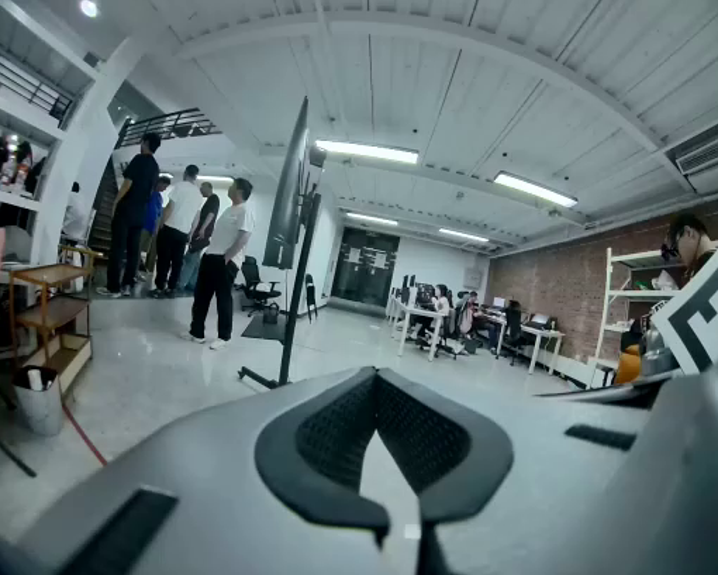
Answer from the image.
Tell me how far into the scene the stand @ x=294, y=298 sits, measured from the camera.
50.1in
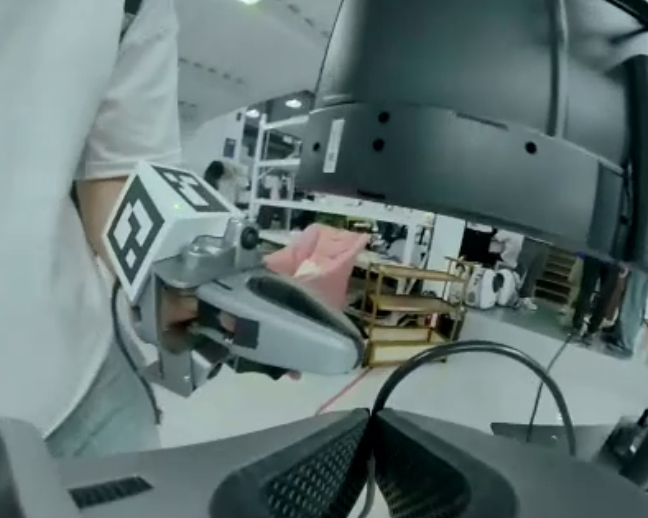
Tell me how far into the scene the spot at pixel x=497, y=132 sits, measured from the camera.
7.5in
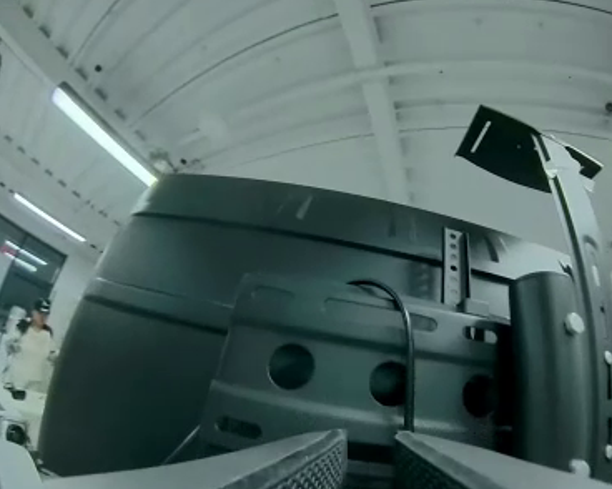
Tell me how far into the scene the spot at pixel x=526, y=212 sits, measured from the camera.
59.4in
